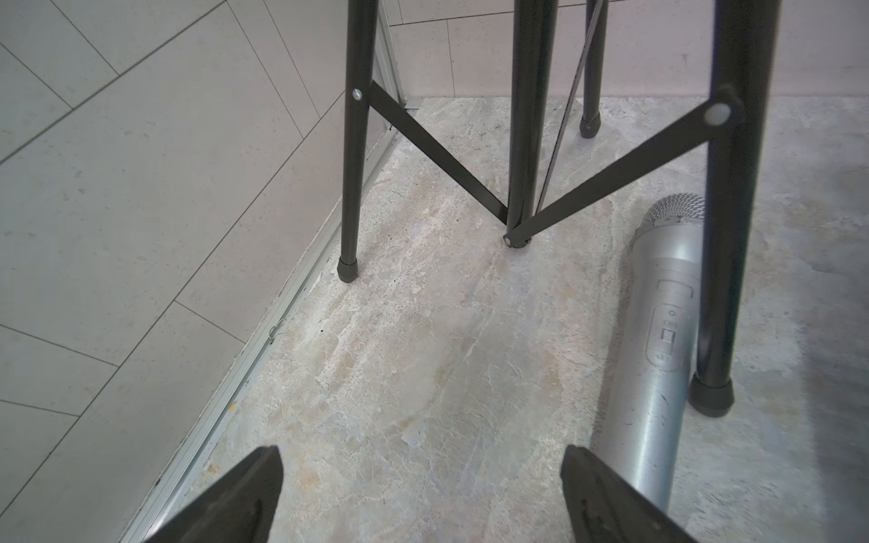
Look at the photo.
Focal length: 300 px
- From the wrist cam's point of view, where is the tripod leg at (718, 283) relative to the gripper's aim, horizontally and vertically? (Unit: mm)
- You'd go 123 millimeters to the right and 31 millimeters up.
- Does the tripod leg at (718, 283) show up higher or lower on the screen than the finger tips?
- The tripod leg at (718, 283) is higher in the picture.
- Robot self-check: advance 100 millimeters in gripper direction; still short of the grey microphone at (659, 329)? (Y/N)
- N
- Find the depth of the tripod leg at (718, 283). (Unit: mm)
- 126 millimeters, roughly.
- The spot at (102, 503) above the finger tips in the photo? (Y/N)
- N.
